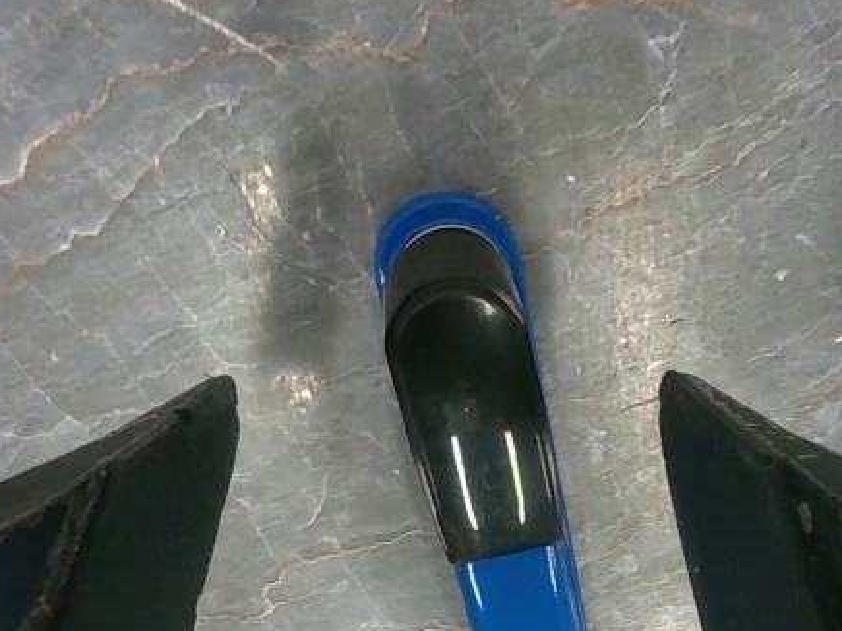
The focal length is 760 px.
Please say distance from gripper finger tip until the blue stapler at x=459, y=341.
About 1.6 centimeters.
